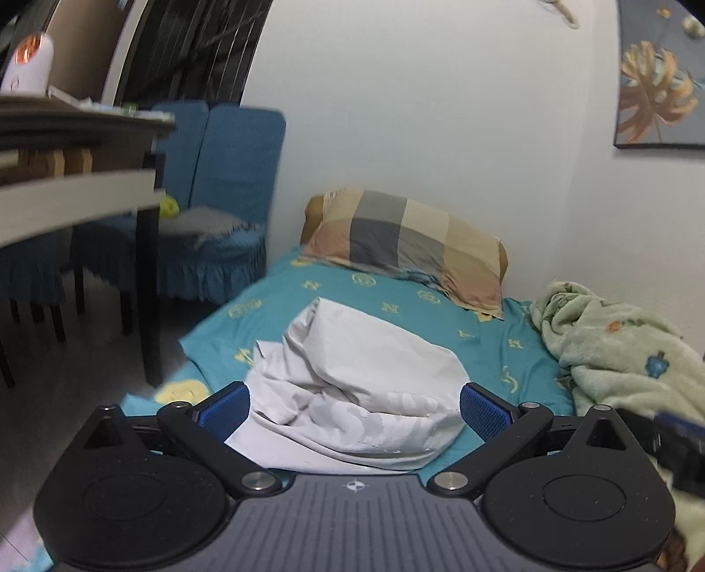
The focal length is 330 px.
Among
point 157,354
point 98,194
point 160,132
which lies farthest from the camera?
point 157,354

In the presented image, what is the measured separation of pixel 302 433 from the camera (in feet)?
1.097

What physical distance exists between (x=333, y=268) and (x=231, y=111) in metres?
0.861

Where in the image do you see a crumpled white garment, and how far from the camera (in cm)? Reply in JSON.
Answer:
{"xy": [357, 383], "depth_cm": 35.2}

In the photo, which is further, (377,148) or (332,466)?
(377,148)

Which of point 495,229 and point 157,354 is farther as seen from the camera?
point 495,229

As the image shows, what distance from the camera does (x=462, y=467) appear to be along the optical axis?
0.214ft

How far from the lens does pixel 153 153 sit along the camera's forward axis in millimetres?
611

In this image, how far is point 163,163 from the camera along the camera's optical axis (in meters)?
0.644

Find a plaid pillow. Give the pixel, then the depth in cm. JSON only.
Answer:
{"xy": [410, 246], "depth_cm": 108.8}

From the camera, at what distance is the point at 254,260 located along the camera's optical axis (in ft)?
3.704

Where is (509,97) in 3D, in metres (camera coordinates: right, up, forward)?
(0.666, 0.919, 1.101)

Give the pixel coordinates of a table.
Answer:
[79, 176]

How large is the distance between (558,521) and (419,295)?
0.926 meters

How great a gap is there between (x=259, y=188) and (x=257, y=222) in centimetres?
14.8

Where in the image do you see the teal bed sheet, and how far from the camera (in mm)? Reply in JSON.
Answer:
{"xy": [396, 299], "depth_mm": 872}

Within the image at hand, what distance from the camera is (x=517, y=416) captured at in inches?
3.81

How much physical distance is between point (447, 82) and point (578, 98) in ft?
2.203

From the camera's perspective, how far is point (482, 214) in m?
1.294

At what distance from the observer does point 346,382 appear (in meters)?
0.351

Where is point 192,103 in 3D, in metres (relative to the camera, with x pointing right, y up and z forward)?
(-0.705, 0.882, 1.085)
